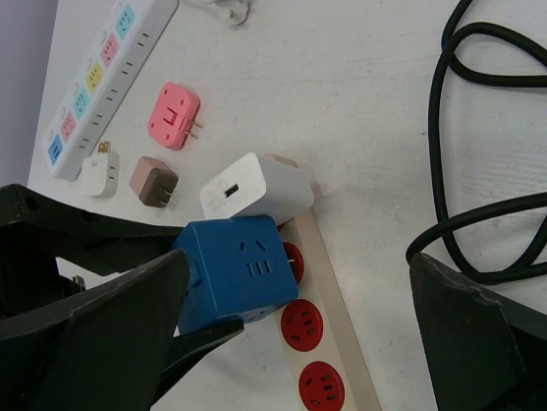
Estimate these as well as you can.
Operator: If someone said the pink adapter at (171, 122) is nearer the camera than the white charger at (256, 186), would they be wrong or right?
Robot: Wrong.
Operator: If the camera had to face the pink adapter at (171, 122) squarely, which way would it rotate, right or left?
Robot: Left.
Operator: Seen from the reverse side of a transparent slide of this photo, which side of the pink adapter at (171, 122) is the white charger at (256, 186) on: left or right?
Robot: Left.
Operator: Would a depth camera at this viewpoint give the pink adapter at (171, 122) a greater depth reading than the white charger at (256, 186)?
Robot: Yes.
